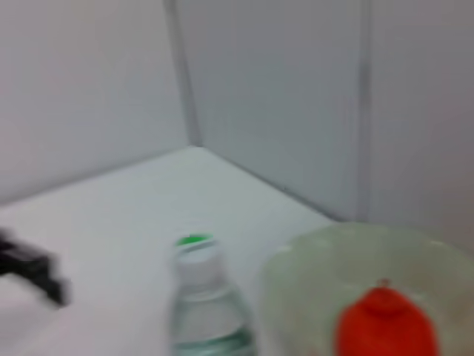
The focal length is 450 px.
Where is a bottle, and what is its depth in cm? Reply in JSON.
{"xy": [204, 297], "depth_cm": 27.2}
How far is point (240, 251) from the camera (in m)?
0.554
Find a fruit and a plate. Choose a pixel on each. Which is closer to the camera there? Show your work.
Fruit: at (384, 325), depth ≈ 36.4 cm
Plate: at (311, 282), depth ≈ 47.1 cm
Compare the depths: 36.4 < 47.1
Closer to the camera: fruit
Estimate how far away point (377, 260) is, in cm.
48.1
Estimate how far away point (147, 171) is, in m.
0.764
